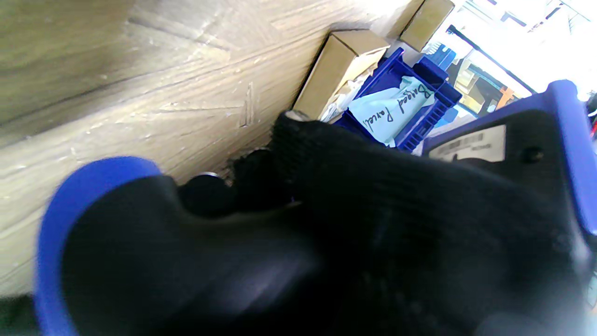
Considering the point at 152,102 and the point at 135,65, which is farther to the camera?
the point at 152,102

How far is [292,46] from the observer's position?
0.187 meters

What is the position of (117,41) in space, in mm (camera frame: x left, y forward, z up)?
(66, 90, 44)

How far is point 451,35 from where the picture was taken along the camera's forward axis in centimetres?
107.1

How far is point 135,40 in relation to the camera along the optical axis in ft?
0.311

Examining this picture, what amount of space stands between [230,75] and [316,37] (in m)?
0.091

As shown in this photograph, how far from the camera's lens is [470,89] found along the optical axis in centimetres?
96.9

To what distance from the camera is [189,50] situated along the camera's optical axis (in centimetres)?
11.7

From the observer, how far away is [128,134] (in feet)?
0.405

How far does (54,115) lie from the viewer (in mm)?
90

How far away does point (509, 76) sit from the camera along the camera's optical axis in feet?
3.332

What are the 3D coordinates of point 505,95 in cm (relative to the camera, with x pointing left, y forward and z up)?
(-79.6, 99.0, 27.3)

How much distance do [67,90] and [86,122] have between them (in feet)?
0.056

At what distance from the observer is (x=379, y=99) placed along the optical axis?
420mm

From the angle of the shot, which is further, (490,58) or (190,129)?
(490,58)

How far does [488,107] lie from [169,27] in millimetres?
1144

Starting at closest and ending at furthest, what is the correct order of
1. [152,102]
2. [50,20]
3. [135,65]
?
[50,20] < [135,65] < [152,102]

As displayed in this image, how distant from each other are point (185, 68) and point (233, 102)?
0.055 meters

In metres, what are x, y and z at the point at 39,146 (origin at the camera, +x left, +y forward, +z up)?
(0.099, 0.094, 0.007)

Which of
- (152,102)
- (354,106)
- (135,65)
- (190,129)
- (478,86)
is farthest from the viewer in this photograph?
(478,86)

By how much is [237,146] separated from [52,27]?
0.526 feet

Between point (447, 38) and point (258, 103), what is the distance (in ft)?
3.817
